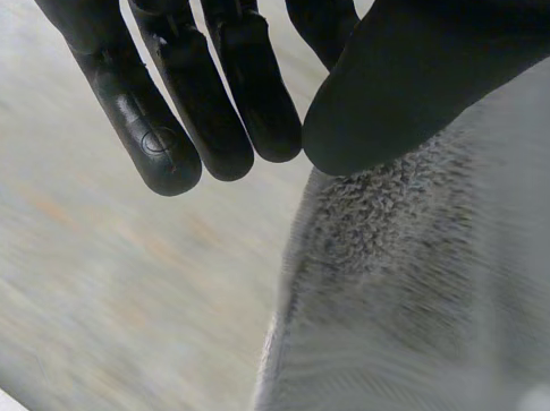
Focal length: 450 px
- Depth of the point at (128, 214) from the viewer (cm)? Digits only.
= 62.2
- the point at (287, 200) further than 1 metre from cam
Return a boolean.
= false
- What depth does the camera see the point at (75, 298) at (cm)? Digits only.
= 61.7
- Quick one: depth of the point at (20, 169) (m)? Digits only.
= 0.627
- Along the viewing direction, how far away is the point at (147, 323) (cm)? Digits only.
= 61.3
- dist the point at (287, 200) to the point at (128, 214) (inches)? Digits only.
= 8.7
